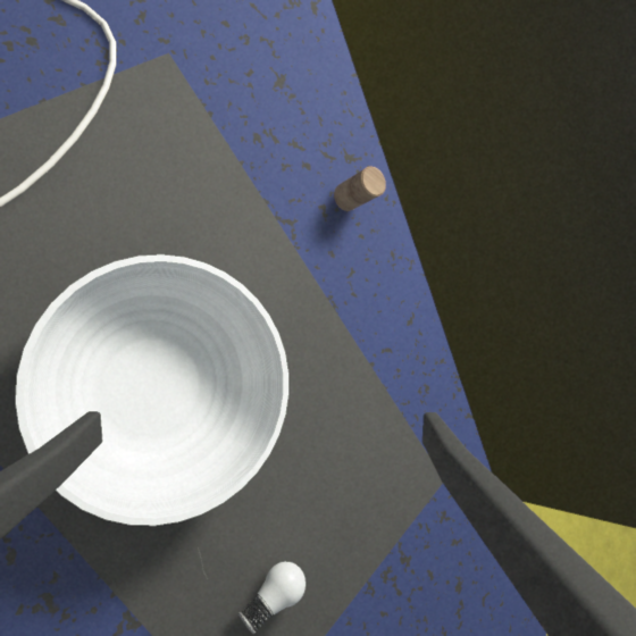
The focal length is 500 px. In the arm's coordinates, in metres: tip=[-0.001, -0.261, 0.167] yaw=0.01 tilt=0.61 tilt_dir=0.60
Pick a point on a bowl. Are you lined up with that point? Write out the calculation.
Bowl: at (157, 386)
Spot straight below the gripper: (152, 407)
Offset right in the image ≈ 0.002 m
Offset up in the image ≈ 0.011 m
Image right, in the arm's axes = (cos(yaw), sin(yaw)) = (cos(0.01), sin(0.01)) = (1.000, 0.010)
Image up, in the arm's axes = (-sin(yaw), cos(yaw)) = (-0.010, 1.000)
Move = offset right × image right + offset up × image up = 0.002 × (1.000, 0.010) + 0.011 × (-0.010, 1.000) = (0.002, 0.011) m
Goal = tip + move = (-0.001, -0.261) + (0.002, 0.011) = (0.001, -0.250) m
Distance to move = √(0.002² + 0.011²) = 0.011 m
Lined up (within 0.02 m)? 0.011 < 0.02, so yes
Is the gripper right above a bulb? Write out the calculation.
Bulb: at (275, 594)
Spot straight below the gripper: (152, 407)
Offset right in the image ≈ 0.067 m
Offset up in the image ≈ -0.104 m
Image right, in the arm's axes = (cos(yaw), sin(yaw)) = (cos(0.01), sin(0.01)) = (1.000, 0.010)
Image up, in the arm's axes = (-sin(yaw), cos(yaw)) = (-0.010, 1.000)
Move = offset right × image right + offset up × image up = 0.067 × (1.000, 0.010) + (-0.104) × (-0.010, 1.000) = (0.068, -0.103) m
Goal = tip + move = (-0.001, -0.261) + (0.068, -0.103) = (0.067, -0.364) m
Distance to move = √(0.068² + (-0.103)²) = 0.123 m
Lined up (within 0.02 m)? 0.123 ≥ 0.02, so no
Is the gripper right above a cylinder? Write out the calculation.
Cylinder: at (360, 189)
Spot straight below the gripper: (152, 407)
Offset right in the image ≈ 0.120 m
Offset up in the image ≈ 0.138 m
Image right, in the arm's axes = (cos(yaw), sin(yaw)) = (cos(0.01), sin(0.01)) = (1.000, 0.010)
Image up, in the arm's axes = (-sin(yaw), cos(yaw)) = (-0.010, 1.000)
Move = offset right × image right + offset up × image up = 0.120 × (1.000, 0.010) + 0.138 × (-0.010, 1.000) = (0.119, 0.139) m
Goal = tip + move = (-0.001, -0.261) + (0.119, 0.139) = (0.118, -0.122) m
Distance to move = √(0.119² + 0.139²) = 0.183 m
Lined up (within 0.02 m)? 0.183 ≥ 0.02, so no
